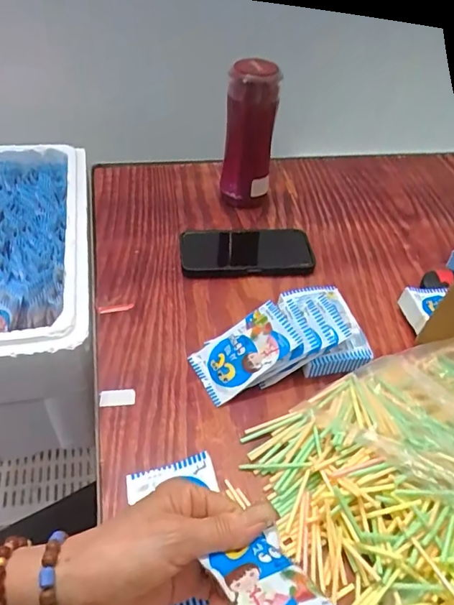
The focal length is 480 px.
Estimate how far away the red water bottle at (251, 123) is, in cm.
64.9
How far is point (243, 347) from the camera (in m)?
0.47
